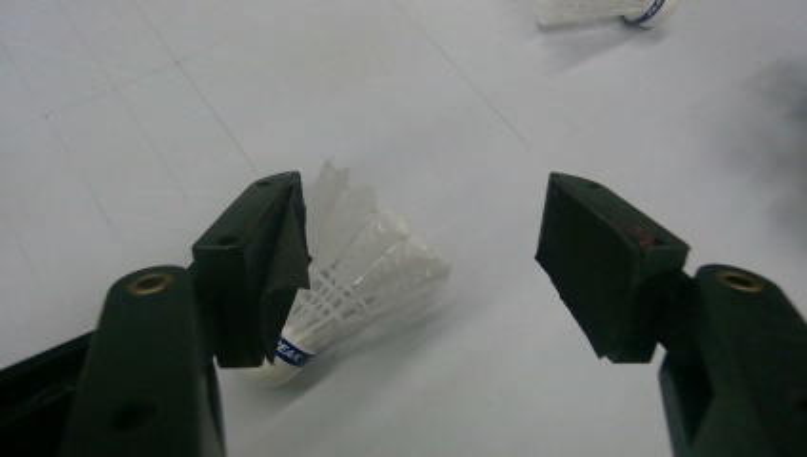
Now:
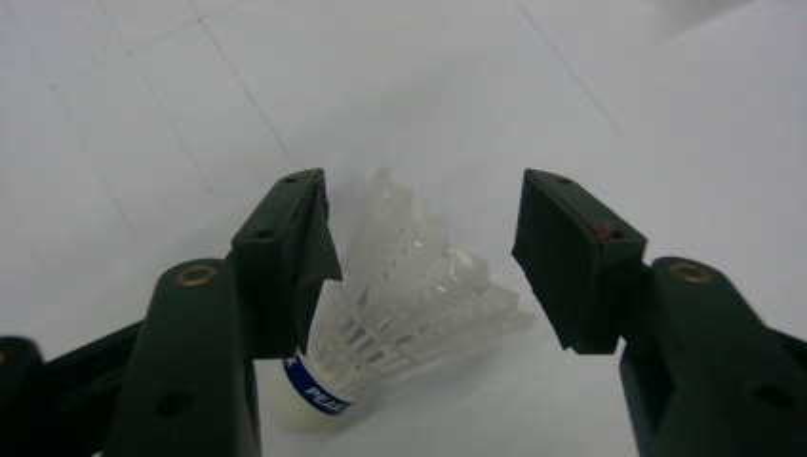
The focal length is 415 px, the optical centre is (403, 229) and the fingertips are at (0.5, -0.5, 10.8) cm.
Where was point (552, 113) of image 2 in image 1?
[471, 129]
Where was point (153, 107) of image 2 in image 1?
[134, 131]
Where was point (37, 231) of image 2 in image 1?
[27, 235]
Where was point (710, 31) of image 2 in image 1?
[590, 68]
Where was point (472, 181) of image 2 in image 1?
[409, 182]
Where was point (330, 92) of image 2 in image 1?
[288, 116]
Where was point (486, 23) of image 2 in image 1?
[414, 63]
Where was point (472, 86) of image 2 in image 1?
[406, 110]
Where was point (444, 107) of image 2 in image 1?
[383, 126]
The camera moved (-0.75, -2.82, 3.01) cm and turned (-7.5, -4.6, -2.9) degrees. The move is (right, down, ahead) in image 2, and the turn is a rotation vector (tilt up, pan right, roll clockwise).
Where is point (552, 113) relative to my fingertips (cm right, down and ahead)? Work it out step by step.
Match in image 1: (471, 129)
Lens distortion: small
With the camera's turn undone = (471, 129) rotated by (7.5, 4.6, 2.9) degrees = (516, 72)
Shift in y = 72 - 113 = -41 px
Pixels from centre = 72 - 229 = -157 px
Depth = (focal length × move down - pixels from centre × move ahead) / shift = (415 × (-2.82) - (-157) × 3.01) / (-41) = (-1170.3 - (-472.57)) / (-41) = -697.73 / (-41) = 17.0 cm
Right of the camera = (x - centre x) × depth / focal length = (552 - 403) × 17.0 / 415 = 6.1 cm
Down from the camera = (y - centre y) × depth / focal length = (113 - 229) × 17.0 / 415 = -4.8 cm
Offset = (right, down, depth) - fingertips = (6.1, -4.8, 17.0) - (0.5, -0.5, 10.8) = (5.6, -4.3, 6.2) cm
Between the fingers? no
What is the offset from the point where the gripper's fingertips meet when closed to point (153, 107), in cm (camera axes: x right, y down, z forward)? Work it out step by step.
Match in image 1: (134, 131)
Lens distortion: small
With the camera's turn undone = (134, 131) rotated by (7.5, 4.6, 2.9) degrees = (176, 65)
Shift in y = 65 - 107 = -42 px
Pixels from centre = 65 - 229 = -164 px
Depth = (focal length × move down - pixels from centre × move ahead) / shift = (415 × (-2.82) - (-164) × 3.01) / (-42) = (-1170.3 - (-493.64)) / (-42) = -676.66 / (-42) = 16.1 cm
Right of the camera = (x - centre x) × depth / focal length = (153 - 403) × 16.1 / 415 = -9.7 cm
Down from the camera = (y - centre y) × depth / focal length = (107 - 229) × 16.1 / 415 = -4.7 cm
Offset = (right, down, depth) - fingertips = (-9.7, -4.7, 16.1) - (0.5, -0.5, 10.8) = (-10.2, -4.2, 5.3) cm
Between the fingers? no
